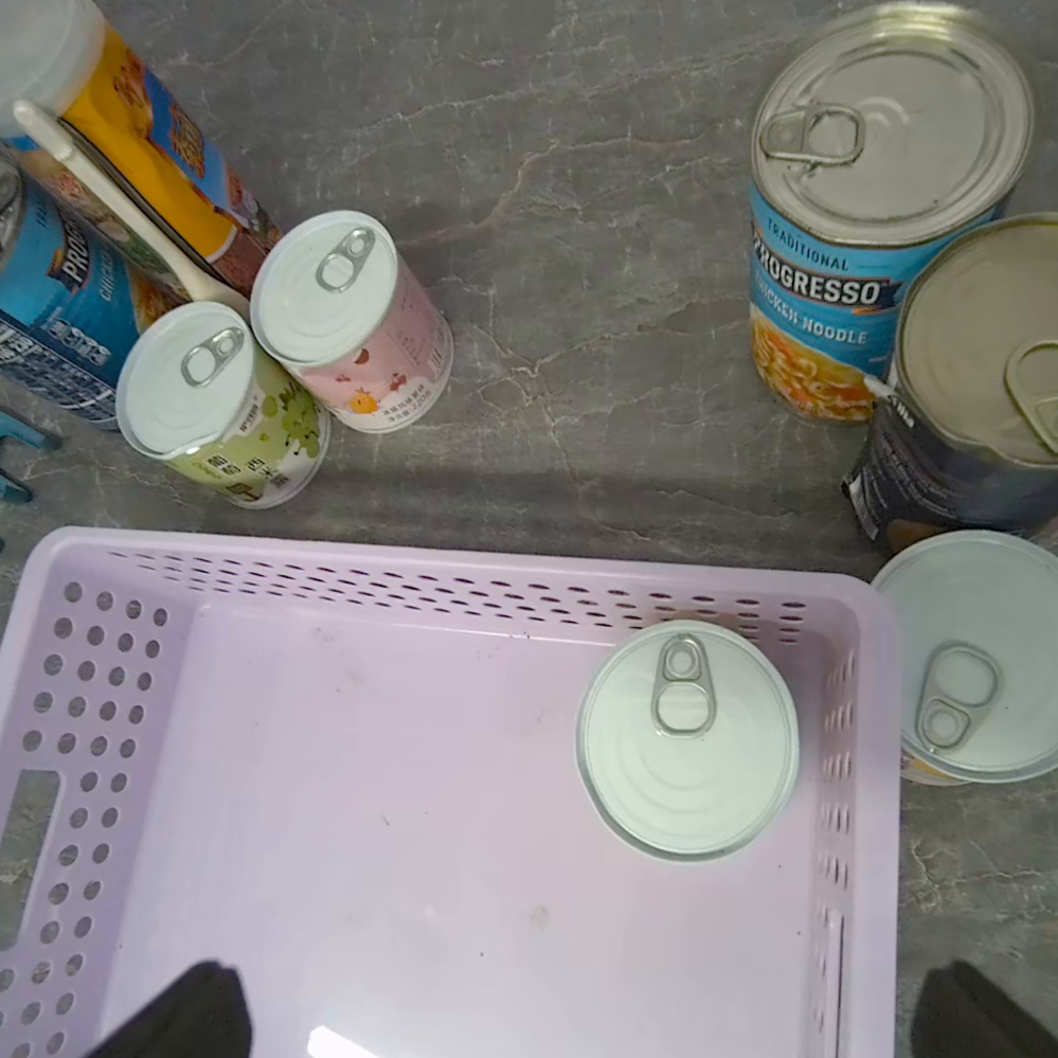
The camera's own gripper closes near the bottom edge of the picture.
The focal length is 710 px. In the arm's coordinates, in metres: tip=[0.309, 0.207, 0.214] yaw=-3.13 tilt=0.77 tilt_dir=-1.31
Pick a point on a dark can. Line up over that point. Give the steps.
Dark can: at (49, 314)
Where the gripper would land: (690, 890)
Offset right in the image ≈ -0.271 m
Offset up in the image ≈ 0.226 m
Image right, in the arm's axes = (cos(yaw), sin(yaw)) = (cos(-3.13), sin(-3.13)) = (-1.000, -0.012)
Image up, in the arm's axes = (-sin(yaw), cos(yaw)) = (0.012, -1.000)
Move = offset right × image right + offset up × image up = -0.271 × (-1.000, -0.012) + 0.226 × (0.012, -1.000) = (0.274, -0.223) m
Target = tip + move = (0.309, 0.207) + (0.274, -0.223) = (0.583, -0.016) m
Distance to move = √(0.274² + (-0.223)²) = 0.353 m
Lined up before moving (within 0.02 m)? 0.353 ≥ 0.02, so no
